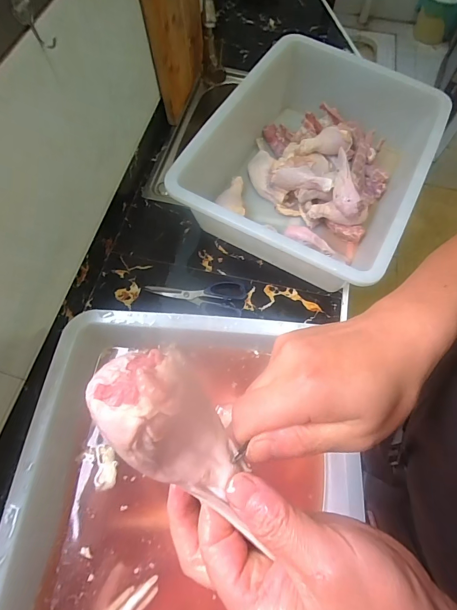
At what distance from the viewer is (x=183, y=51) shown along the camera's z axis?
73.6 centimetres

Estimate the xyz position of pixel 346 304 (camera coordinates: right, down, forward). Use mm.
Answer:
(220, -4, 643)

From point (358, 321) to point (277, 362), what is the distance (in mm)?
62

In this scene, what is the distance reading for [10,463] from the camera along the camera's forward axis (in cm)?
54.4

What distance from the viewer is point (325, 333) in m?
0.22

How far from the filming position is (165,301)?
2.122 ft

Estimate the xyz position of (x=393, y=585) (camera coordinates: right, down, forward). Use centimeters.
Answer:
(7.6, 12.6, 16.7)

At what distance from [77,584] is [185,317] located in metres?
0.32

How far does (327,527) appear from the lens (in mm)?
183

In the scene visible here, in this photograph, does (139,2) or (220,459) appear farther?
(139,2)

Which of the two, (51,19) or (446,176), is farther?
(446,176)

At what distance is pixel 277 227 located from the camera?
27.31 inches

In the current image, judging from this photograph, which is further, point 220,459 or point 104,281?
point 104,281

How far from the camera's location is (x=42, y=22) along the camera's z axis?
1.247ft

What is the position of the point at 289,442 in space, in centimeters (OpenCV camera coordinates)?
(3.4, 7.4, 19.9)

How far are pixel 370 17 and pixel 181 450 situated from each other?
211.0cm

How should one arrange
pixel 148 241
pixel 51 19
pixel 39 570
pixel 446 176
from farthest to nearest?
1. pixel 446 176
2. pixel 148 241
3. pixel 39 570
4. pixel 51 19

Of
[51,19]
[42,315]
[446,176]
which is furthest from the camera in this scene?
[446,176]

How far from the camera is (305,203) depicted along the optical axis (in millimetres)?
679

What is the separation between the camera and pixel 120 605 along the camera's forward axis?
439 mm

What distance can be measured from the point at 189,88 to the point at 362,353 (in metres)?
0.83

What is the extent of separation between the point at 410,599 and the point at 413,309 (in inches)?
5.77

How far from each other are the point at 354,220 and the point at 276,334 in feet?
1.07
